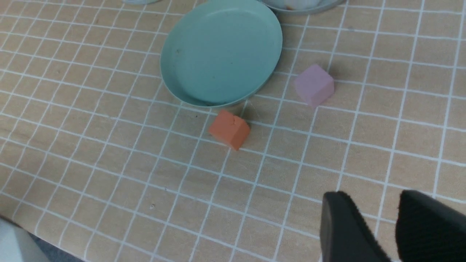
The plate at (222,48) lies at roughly 50 centimeters from the camera.
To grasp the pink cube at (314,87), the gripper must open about 4 centimeters.
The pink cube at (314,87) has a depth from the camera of 40 centimeters.
